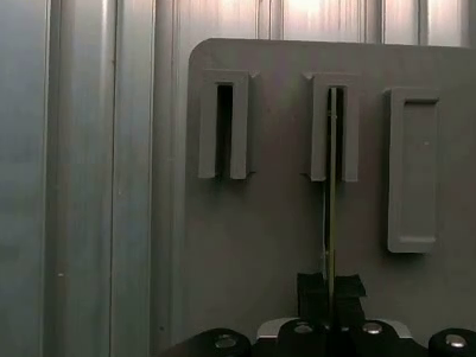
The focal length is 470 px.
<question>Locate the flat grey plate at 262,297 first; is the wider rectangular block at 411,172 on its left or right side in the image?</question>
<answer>right</answer>
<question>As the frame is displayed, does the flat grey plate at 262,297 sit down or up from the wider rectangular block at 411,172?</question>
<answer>down</answer>
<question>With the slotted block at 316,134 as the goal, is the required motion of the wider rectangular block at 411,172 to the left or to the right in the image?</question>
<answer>left</answer>
